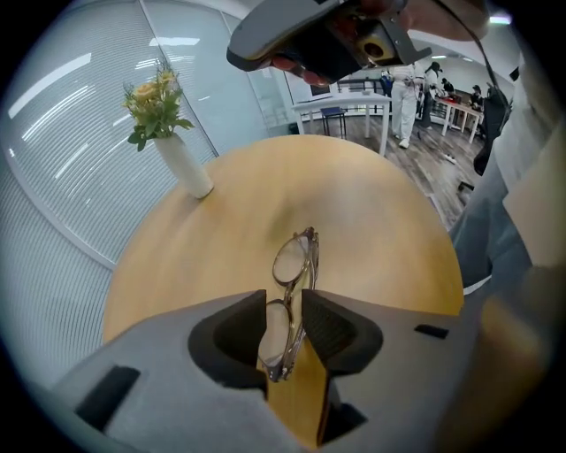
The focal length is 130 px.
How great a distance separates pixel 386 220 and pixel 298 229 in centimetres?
11.4

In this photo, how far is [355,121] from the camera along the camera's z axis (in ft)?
7.671

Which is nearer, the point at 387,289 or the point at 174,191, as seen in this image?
the point at 387,289

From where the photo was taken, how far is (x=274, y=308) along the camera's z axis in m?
0.123

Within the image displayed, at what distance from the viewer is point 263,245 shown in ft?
0.577

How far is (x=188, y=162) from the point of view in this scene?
10.61 inches

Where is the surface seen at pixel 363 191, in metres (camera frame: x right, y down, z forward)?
(0.119, -0.051, 0.179)

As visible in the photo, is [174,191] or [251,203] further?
[174,191]

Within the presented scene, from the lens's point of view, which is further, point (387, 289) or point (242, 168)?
point (242, 168)

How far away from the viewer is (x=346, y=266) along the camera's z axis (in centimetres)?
12.8

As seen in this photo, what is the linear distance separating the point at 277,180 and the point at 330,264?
0.197 m

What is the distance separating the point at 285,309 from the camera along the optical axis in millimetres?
119

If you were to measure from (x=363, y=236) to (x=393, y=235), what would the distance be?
3.5 cm

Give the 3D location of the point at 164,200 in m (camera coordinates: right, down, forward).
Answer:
(-0.558, -0.117, 0.496)

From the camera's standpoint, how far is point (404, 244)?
4.61 inches

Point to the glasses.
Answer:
(291,264)

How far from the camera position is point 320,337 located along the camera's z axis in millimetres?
66

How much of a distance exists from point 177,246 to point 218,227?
11.5 centimetres
